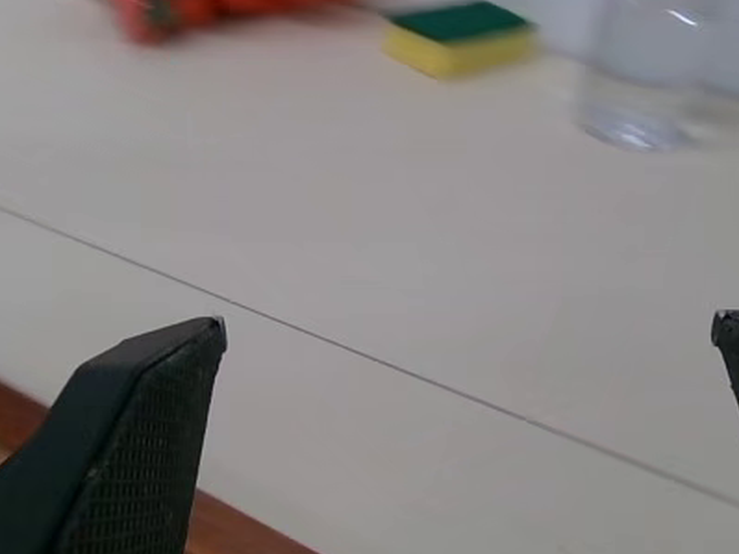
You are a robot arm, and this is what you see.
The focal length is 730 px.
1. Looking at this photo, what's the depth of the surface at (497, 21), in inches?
20.8 inches.
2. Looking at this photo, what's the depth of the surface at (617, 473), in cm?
23.6 centimeters.
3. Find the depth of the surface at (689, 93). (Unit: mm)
431 millimeters.
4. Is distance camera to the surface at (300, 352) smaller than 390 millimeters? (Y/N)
Y.
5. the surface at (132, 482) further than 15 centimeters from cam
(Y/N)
N.
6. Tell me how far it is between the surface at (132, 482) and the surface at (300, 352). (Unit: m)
0.206 meters.
